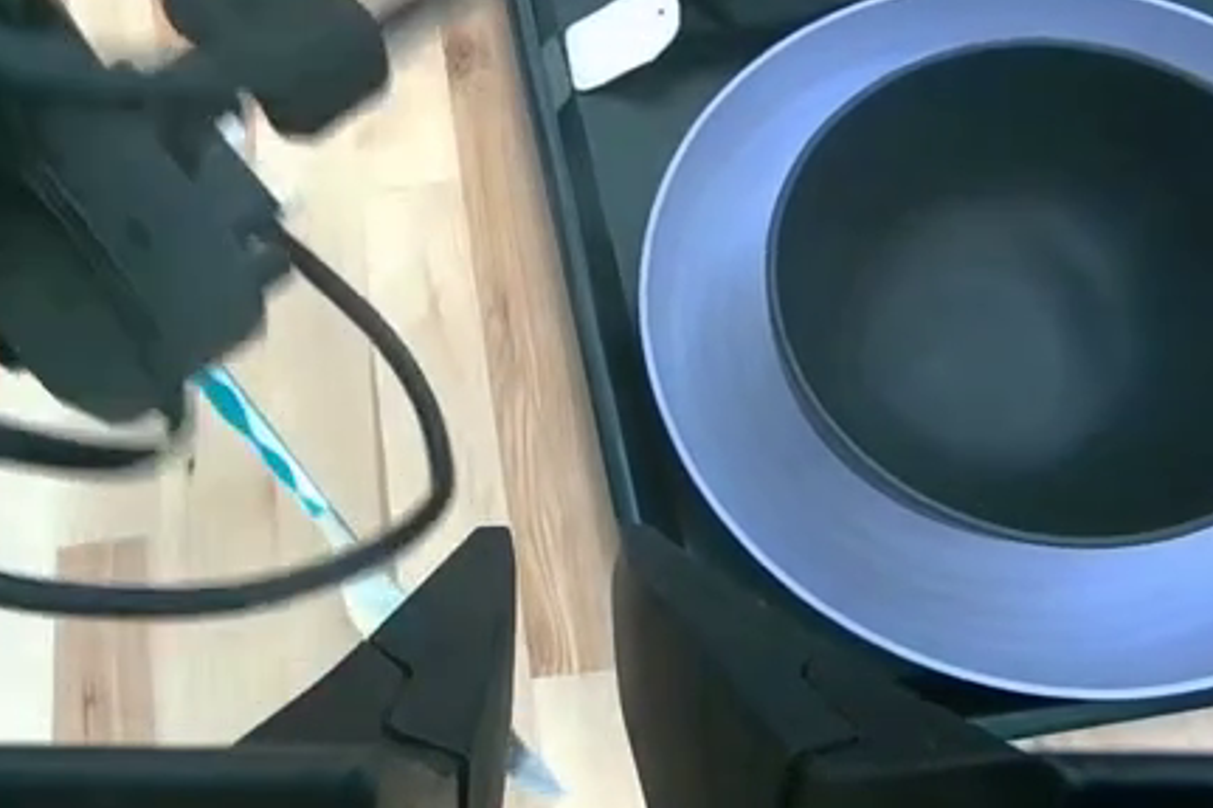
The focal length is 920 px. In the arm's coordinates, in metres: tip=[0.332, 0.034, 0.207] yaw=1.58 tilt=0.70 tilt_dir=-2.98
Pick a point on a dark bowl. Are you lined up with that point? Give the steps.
Dark bowl: at (1068, 311)
Going straight down, the gripper lands at: (589, 662)
Offset right in the picture ≈ 0.161 m
Offset up in the picture ≈ 0.109 m
Picture right, in the arm's axes = (cos(yaw), sin(yaw)) = (cos(1.58), sin(1.58)) = (-0.009, 1.000)
Picture up, in the arm's axes = (-sin(yaw), cos(yaw)) = (-1.000, -0.009)
Move = offset right × picture right + offset up × picture up = 0.161 × (-0.009, 1.000) + 0.109 × (-1.000, -0.009) = (-0.110, 0.160) m
New position = tip + move = (0.332, 0.034) + (-0.110, 0.160) = (0.222, 0.194) m
Length of the move = √((-0.110)² + 0.160²) = 0.194 m
Lined up (within 0.02 m)? 0.194 ≥ 0.02, so no
